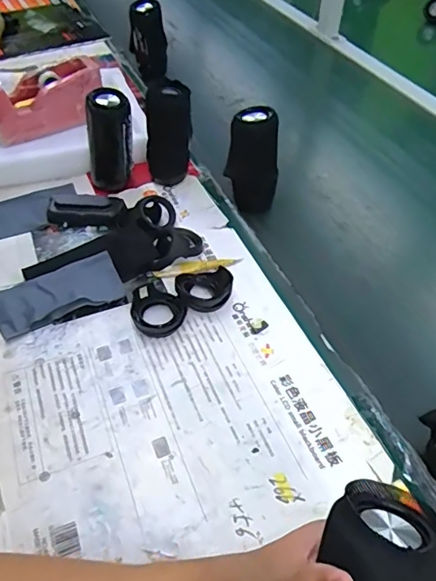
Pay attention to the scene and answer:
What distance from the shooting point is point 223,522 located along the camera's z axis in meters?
0.43

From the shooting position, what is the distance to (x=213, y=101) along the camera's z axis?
100.9cm

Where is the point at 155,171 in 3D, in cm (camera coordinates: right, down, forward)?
(-10.2, -19.3, 78.7)

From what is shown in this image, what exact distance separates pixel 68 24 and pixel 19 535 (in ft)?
4.16

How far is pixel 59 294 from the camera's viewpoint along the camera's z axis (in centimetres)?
60.1

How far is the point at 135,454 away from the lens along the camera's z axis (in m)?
0.48

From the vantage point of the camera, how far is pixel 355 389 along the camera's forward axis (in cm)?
53.2

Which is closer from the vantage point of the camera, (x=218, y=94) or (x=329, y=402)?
(x=329, y=402)

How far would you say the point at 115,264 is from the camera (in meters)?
0.64

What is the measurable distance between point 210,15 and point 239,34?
0.12 meters

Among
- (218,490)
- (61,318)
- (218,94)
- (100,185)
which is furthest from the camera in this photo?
(218,94)

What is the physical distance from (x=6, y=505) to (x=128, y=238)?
350 mm

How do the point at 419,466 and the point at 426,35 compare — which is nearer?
the point at 419,466

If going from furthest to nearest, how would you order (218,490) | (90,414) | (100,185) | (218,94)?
(218,94) > (100,185) > (90,414) > (218,490)

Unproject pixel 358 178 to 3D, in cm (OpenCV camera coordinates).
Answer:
(23.5, -18.9, 82.4)

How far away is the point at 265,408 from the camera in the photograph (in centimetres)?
51.4

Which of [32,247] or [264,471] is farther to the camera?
[32,247]

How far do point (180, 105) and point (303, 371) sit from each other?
42.4 centimetres

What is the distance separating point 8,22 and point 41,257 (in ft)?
3.17

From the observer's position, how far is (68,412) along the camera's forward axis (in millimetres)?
509

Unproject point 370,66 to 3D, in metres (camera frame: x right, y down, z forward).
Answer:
(0.381, -0.559, 1.227)

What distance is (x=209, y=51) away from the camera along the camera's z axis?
46.63 inches

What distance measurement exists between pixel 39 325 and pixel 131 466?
210 millimetres
